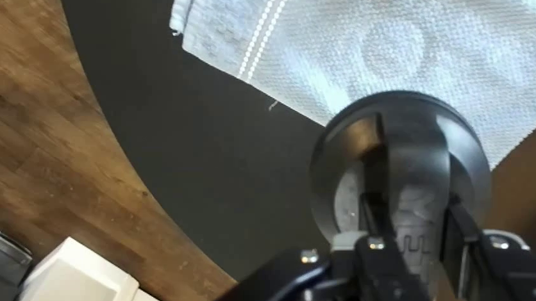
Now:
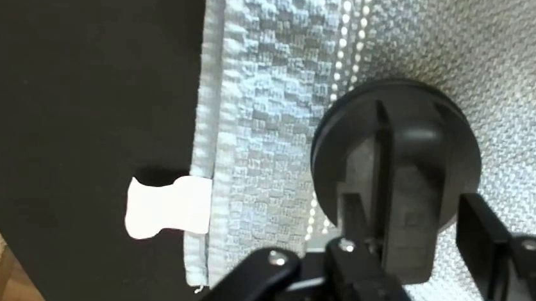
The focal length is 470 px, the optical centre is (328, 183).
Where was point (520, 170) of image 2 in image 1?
[407, 25]
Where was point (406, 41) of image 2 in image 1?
out of view
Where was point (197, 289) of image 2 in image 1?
[174, 32]
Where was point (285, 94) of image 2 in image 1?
out of view
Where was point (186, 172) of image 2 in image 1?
out of view
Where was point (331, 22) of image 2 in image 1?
out of view
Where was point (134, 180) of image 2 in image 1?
out of view
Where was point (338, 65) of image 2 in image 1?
out of view
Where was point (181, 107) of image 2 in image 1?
out of view
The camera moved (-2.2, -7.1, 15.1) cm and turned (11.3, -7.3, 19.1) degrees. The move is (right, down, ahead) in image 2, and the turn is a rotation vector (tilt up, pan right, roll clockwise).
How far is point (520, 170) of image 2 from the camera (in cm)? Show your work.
Match in image 1: (407, 25)
Lens distortion: small
With the camera's turn undone = (407, 25) rotated by (-11.3, 7.3, -19.1) degrees = (423, 93)
Parallax in x = 423 − 520 = -97 px
Pixels from centre = 423 − 328 = 95 px
Depth = (focal length × move right − pixels from centre × move ahead) / parallax = (470 × (-2.2) − 95 × 15.1) / (-97) = (-1034 − 1434.5) / (-97) = -2468.5 / (-97) = 25.4 cm
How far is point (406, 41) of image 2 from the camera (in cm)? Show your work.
Match in image 1: out of view, so can't triangulate
Depth by eye ≈ 22.1 cm
